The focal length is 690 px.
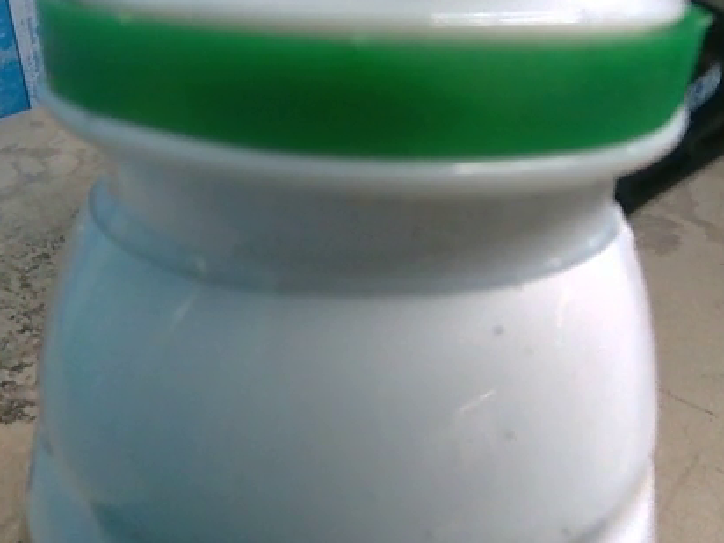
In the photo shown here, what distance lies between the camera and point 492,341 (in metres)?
0.06

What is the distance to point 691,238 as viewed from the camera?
1.480 feet

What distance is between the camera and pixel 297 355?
0.177 feet

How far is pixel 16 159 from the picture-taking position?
1.664 feet

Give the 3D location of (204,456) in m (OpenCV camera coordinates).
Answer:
(-0.012, 0.014, 0.053)

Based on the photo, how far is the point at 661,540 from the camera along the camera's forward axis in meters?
0.24

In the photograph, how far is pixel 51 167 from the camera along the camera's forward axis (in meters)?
0.50

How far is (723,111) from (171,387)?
0.424ft

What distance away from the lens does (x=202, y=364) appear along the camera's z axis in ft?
0.18

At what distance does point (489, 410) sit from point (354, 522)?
14 mm

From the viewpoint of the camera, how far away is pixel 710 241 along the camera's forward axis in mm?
447

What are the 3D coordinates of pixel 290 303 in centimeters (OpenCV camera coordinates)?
(-0.6, 0.3, 5.6)

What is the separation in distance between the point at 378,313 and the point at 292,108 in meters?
0.02

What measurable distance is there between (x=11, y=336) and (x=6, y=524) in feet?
0.38

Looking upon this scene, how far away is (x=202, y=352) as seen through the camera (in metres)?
0.06

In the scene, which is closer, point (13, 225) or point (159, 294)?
point (159, 294)

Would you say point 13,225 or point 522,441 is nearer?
point 522,441

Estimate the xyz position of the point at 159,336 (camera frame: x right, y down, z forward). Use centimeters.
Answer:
(-1.7, 0.5, 5.7)
